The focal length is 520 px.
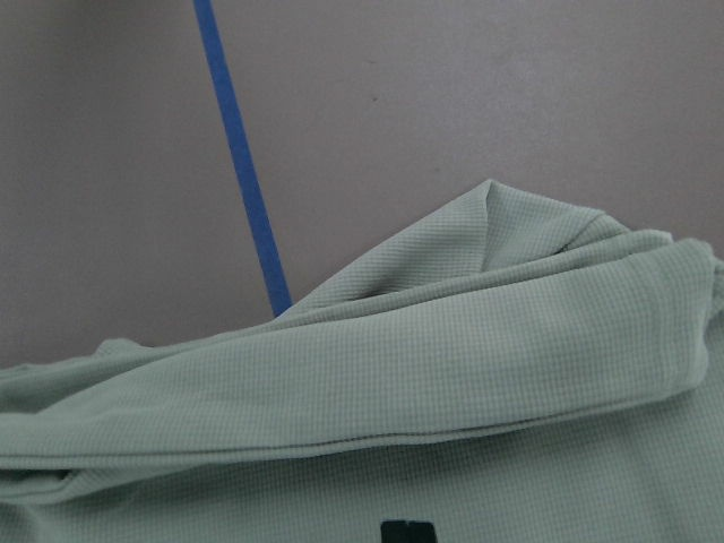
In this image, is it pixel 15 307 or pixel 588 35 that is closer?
pixel 588 35

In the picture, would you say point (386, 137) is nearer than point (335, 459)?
No

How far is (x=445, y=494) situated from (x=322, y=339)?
78 millimetres

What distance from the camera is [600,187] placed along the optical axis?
228mm

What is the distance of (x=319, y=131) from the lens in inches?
10.30

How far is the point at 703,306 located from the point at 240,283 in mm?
195

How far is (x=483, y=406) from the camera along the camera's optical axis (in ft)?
0.656

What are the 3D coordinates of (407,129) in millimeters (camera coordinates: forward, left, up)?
(253, -21, 68)

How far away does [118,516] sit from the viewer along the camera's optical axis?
22.9cm

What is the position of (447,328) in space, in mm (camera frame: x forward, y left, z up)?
(214, -34, -24)

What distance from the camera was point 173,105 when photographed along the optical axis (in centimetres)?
28.1

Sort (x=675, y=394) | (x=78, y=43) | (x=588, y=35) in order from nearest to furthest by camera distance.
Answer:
(x=675, y=394) → (x=588, y=35) → (x=78, y=43)

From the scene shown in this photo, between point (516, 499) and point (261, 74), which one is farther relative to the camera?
point (261, 74)

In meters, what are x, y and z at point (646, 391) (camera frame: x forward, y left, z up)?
(0.198, -0.107, -0.046)

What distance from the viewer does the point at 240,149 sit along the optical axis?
0.879ft

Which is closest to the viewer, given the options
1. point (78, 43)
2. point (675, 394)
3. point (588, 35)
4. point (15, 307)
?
point (675, 394)

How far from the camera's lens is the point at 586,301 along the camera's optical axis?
0.207m

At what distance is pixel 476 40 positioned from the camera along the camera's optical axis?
0.847 feet

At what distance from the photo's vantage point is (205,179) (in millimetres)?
267

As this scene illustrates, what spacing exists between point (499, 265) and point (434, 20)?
0.132 meters

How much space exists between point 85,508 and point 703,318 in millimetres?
268

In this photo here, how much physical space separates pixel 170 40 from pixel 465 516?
282 mm

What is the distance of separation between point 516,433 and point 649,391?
0.172 ft
